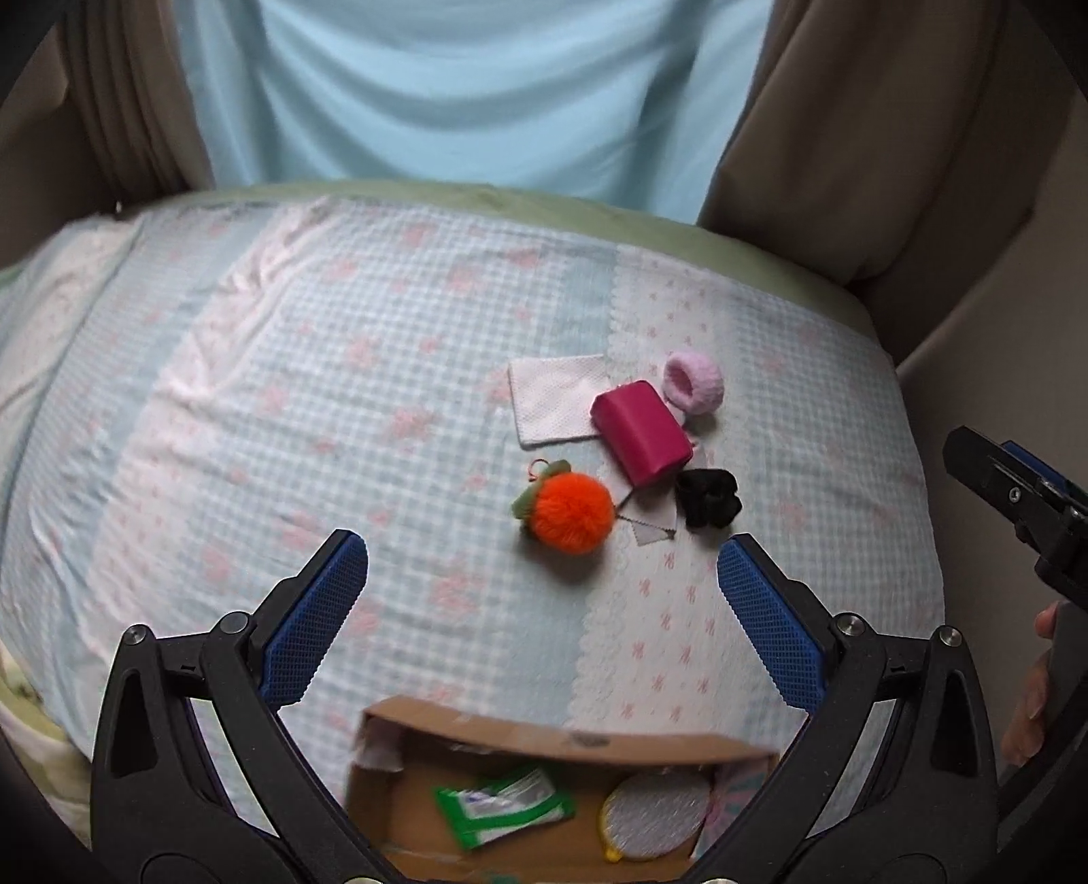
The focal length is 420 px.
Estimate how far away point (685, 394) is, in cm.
43.3
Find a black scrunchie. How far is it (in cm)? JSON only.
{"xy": [711, 500], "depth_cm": 36.7}
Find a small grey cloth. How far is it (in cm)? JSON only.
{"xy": [653, 531], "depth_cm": 38.8}
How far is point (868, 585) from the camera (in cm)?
36.6
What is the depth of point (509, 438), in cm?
41.6
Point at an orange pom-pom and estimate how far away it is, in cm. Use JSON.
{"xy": [572, 514], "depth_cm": 33.0}
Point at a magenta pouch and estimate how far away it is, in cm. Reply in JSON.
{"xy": [643, 432], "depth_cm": 39.0}
